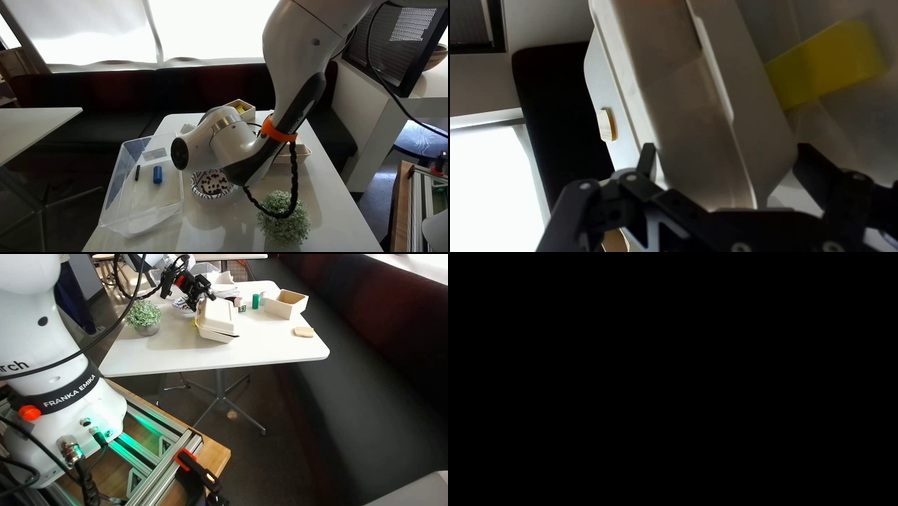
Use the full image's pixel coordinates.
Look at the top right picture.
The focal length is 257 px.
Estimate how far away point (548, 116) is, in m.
1.049
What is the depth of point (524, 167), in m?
1.166
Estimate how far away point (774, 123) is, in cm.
14.1
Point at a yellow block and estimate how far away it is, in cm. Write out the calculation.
Pixel: (827, 63)
Endpoints: (813, 36), (834, 90)
Span in pixels = √((834 − 813)² + (90 − 36)²) = 58 px
Physical span ≈ 3.1 cm
Distance = focal length × physical span ÷ span in pixels = 257 × 3.1 ÷ 58 = 13.7 cm
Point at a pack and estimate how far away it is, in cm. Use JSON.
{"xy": [688, 105], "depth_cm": 13.5}
